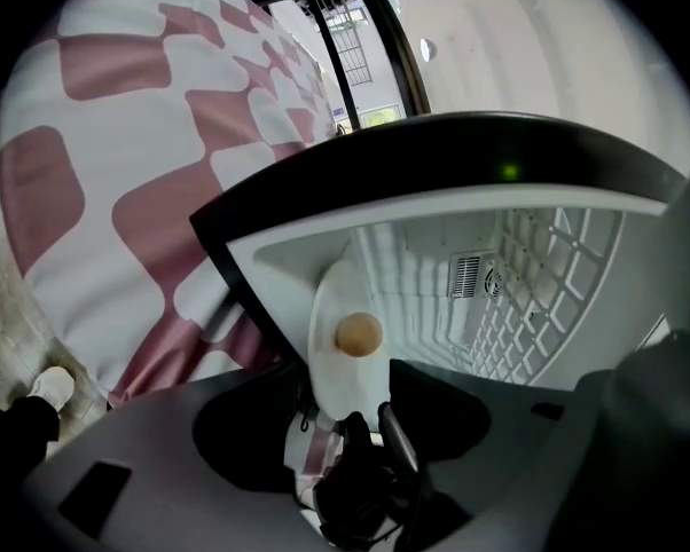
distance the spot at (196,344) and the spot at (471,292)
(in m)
0.40 m.
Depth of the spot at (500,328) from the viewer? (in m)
0.19 m.
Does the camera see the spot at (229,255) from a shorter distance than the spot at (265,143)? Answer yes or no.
Yes.
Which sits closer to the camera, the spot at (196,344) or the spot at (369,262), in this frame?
The spot at (196,344).
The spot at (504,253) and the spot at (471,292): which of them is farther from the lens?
The spot at (471,292).
